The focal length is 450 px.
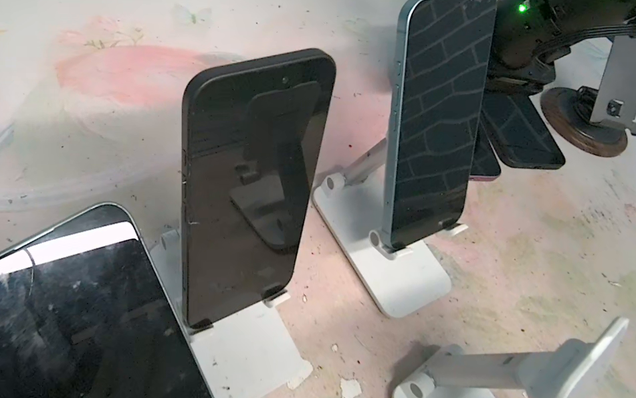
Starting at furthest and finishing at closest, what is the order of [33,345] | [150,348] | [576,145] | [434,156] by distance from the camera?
[576,145] → [434,156] → [150,348] → [33,345]

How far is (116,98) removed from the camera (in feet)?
1.196

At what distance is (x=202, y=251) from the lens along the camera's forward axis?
0.214 meters

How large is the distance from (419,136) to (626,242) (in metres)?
0.304

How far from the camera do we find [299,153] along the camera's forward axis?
21.7 centimetres

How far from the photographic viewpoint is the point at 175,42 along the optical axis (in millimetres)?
426

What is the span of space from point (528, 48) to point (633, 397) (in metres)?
0.250

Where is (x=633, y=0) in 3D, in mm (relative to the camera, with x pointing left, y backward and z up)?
(-188, -313, 115)

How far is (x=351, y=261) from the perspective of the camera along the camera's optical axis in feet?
1.164

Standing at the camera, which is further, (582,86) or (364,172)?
(582,86)

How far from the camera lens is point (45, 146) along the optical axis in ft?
1.037

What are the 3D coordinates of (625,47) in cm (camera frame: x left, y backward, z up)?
(-29.1, -49.9, 14.0)

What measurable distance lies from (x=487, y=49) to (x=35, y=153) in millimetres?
320

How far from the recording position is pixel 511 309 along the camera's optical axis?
0.390 m

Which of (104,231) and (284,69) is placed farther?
(284,69)

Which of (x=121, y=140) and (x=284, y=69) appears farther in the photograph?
(x=121, y=140)

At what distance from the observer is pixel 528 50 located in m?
0.368

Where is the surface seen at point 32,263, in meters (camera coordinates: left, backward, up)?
(0.100, -0.143, -0.021)

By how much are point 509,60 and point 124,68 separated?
1.069 feet

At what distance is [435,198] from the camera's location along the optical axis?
1.041 ft

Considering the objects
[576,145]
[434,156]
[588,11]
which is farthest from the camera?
[576,145]

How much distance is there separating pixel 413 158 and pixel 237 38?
260 mm

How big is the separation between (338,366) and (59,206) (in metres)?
0.220
